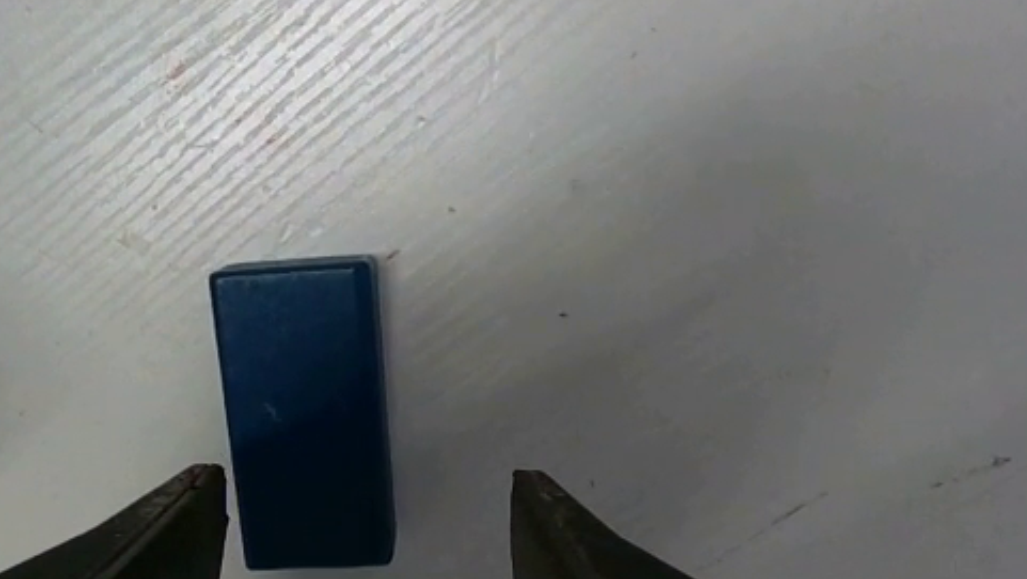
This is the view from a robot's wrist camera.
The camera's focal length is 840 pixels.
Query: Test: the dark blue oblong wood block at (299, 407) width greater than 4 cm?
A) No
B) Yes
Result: A) No
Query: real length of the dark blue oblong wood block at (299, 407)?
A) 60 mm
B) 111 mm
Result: A) 60 mm
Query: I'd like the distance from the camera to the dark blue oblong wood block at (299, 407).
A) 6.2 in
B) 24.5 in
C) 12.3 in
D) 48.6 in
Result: A) 6.2 in
